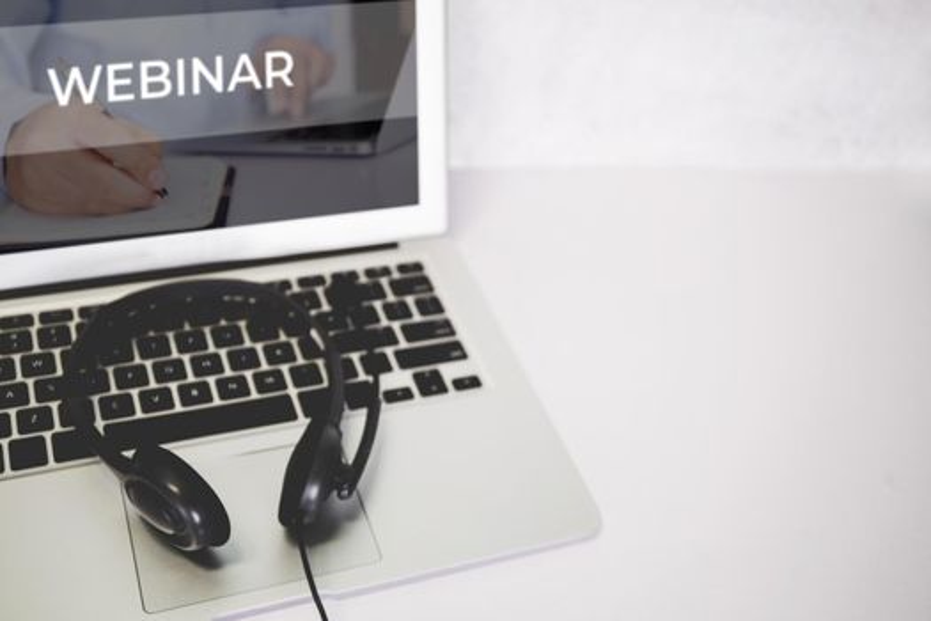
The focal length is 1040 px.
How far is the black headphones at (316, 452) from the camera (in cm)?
55.0
